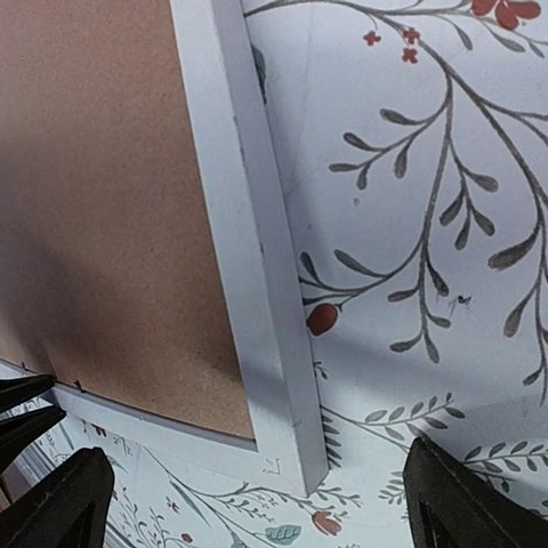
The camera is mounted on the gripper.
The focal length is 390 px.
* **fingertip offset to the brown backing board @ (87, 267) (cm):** 7.1 left, 2.2 up, 8.2 forward
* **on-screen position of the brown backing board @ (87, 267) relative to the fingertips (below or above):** above
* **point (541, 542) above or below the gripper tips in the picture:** below
